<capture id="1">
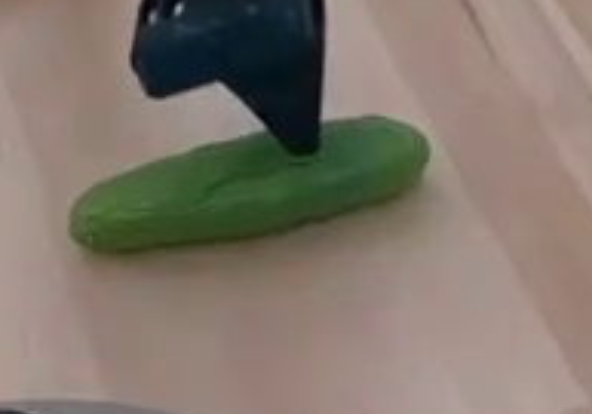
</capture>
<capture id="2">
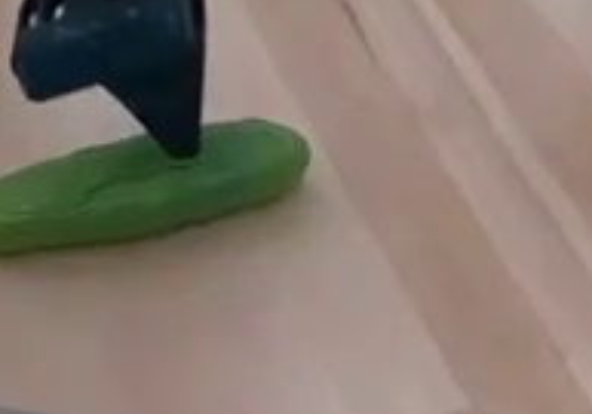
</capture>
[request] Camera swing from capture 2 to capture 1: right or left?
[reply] left
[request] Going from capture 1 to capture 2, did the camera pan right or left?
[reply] right
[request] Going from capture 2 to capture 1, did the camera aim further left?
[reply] yes
